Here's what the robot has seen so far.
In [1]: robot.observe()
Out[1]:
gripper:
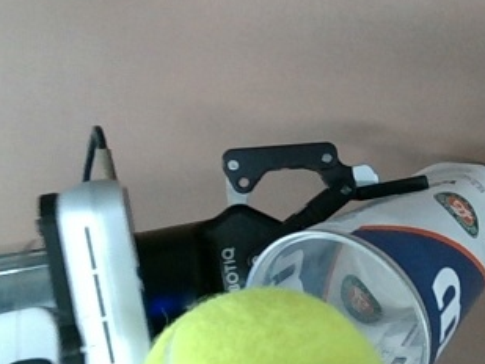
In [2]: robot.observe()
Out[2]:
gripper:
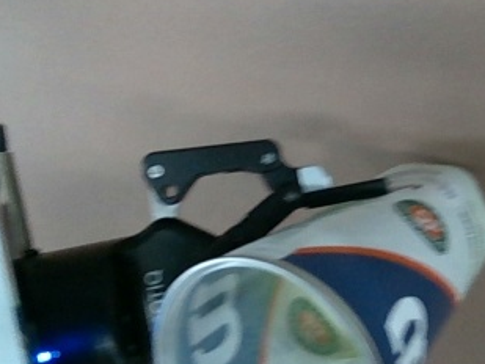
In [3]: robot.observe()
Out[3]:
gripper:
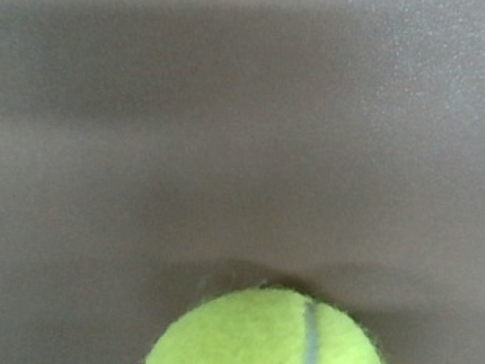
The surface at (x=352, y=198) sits seventeen centimetres from the camera.
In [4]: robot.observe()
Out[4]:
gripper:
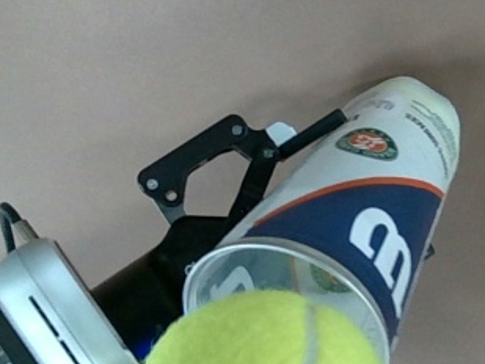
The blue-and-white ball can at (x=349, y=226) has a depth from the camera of twenty-one centimetres.
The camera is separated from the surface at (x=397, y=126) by twenty-nine centimetres.
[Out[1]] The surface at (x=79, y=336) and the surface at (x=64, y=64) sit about forty-nine centimetres from each other.
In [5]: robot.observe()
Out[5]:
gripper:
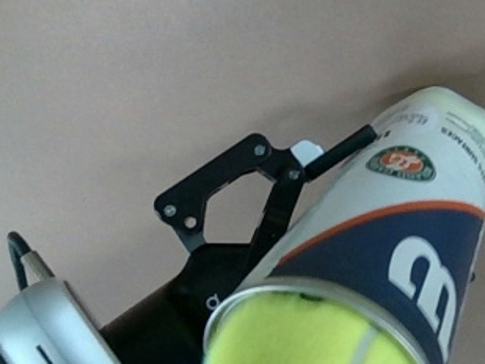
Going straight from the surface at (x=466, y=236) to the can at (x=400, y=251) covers five centimetres.
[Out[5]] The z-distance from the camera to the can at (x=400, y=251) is nineteen centimetres.
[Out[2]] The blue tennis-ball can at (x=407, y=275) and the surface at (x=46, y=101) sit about forty-five centimetres from each other.
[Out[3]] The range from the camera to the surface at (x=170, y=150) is seventeen centimetres.
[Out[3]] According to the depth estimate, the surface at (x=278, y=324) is fourteen centimetres from the camera.
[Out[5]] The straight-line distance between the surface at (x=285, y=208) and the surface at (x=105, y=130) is twenty-four centimetres.
